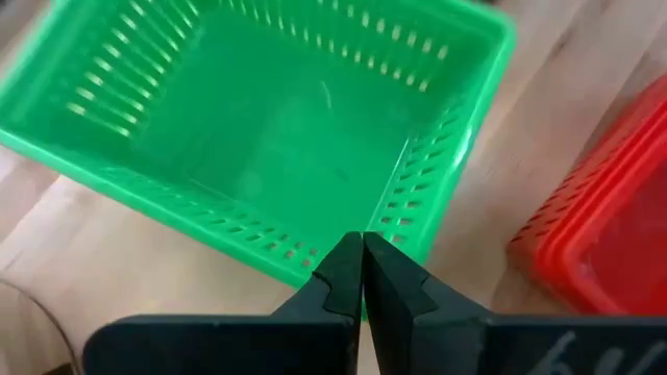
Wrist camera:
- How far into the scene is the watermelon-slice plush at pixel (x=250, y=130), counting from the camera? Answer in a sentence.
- I don't see a watermelon-slice plush.
